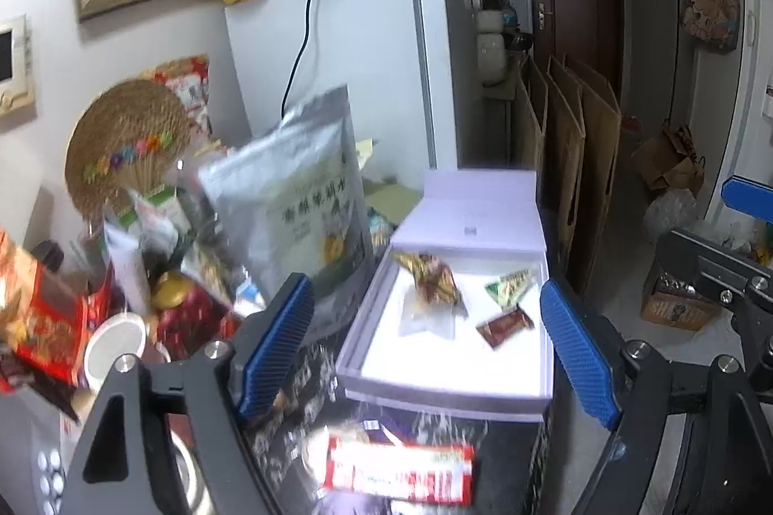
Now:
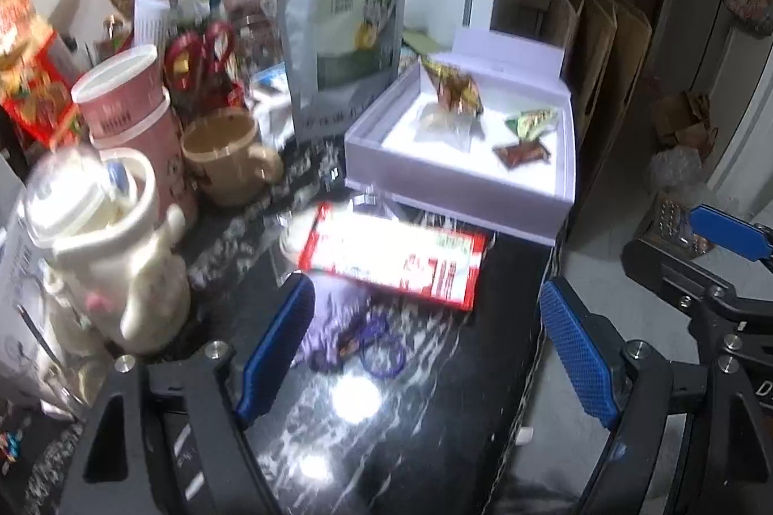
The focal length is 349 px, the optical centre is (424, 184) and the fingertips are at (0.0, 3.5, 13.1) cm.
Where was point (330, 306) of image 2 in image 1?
out of view
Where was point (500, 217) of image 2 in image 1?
[490, 409]
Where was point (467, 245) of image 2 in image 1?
[458, 456]
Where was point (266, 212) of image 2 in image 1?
[283, 428]
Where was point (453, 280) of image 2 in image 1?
[450, 485]
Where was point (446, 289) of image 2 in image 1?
[446, 492]
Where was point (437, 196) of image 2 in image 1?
[429, 403]
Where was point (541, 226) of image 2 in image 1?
[529, 409]
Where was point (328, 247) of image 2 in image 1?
[344, 472]
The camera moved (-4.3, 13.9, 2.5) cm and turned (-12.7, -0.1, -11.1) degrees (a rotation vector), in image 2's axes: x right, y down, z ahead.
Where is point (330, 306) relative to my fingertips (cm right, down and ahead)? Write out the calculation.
Same point in image 1: out of view, so can't triangulate
Depth ≈ 22.4 cm
Right of the camera ≈ -6.5 cm
Down from the camera ≈ 8.4 cm
From the fingertips = (right, down, depth) − fingertips = (-6.5, 8.4, 22.4) − (0.0, 3.5, 13.1) = (-6.5, 4.9, 9.3) cm
Between the fingers? no
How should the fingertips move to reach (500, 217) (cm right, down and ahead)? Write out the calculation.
Same point in image 1: (490, 409)
Lens distortion: too large to triangulate
Depth ≈ 32.0 cm
Right of the camera ≈ 7.2 cm
Down from the camera ≈ 3.1 cm
From the fingertips = (right, down, depth) − fingertips = (7.2, 3.1, 32.0) − (0.0, 3.5, 13.1) = (7.2, -0.4, 18.9) cm
Between the fingers? no
